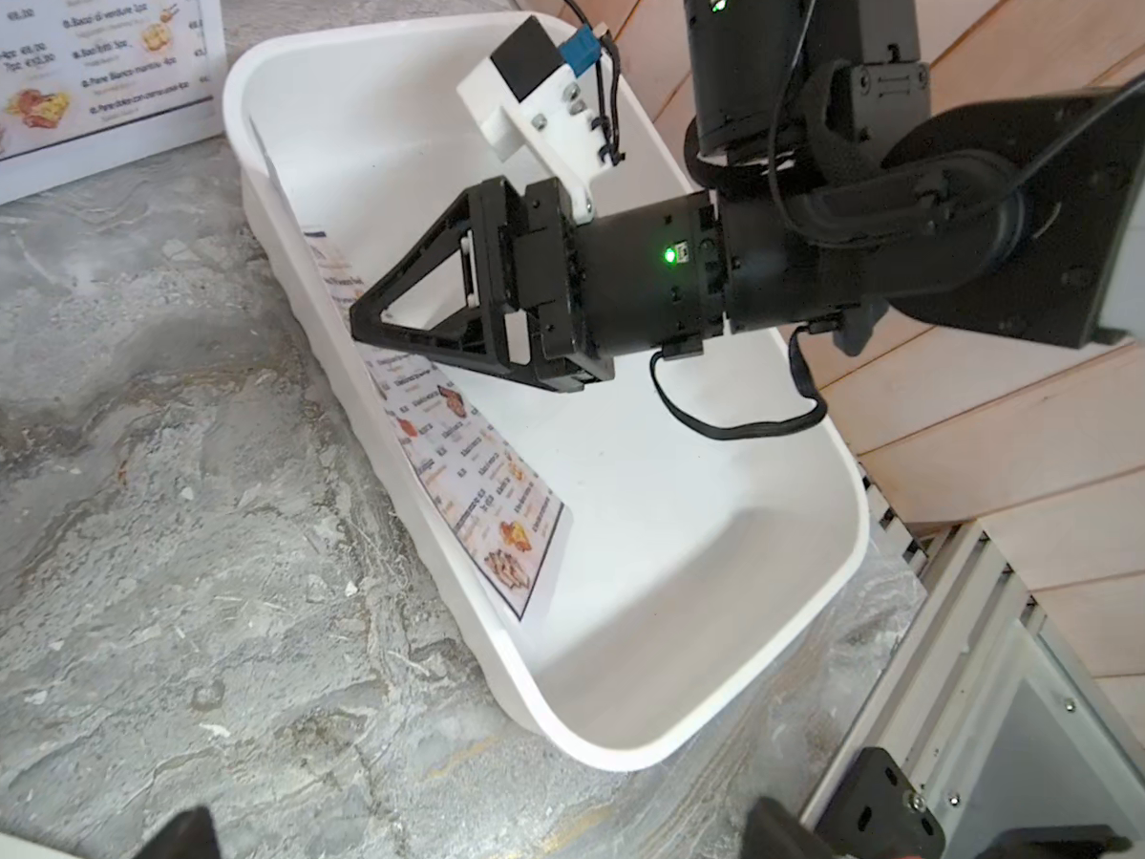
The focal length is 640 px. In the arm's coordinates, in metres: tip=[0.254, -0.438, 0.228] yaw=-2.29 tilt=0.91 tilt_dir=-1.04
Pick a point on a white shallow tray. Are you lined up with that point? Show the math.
White shallow tray: pixel (713, 546)
Where the gripper would land if lowered straight down: (296, 773)
Error right in the picture ≈ 0.239 m
Error up in the picture ≈ 0.115 m
Picture right, in the arm's axes = (cos(yaw), sin(yaw)) = (cos(-2.29), sin(-2.29)) = (-0.659, -0.752)
Picture up, in the arm's axes = (-sin(yaw), cos(yaw)) = (0.752, -0.659)
Move = error right × picture right + error up × picture up = 0.239 × (-0.659, -0.752) + 0.115 × (0.752, -0.659) = (-0.071, -0.256) m
Goal = tip + move = (0.254, -0.438) + (-0.071, -0.256) = (0.183, -0.694) m
Length of the move = √((-0.071)² + (-0.256)²) = 0.266 m
Lined up (within 0.02 m)? 0.266 ≥ 0.02, so no
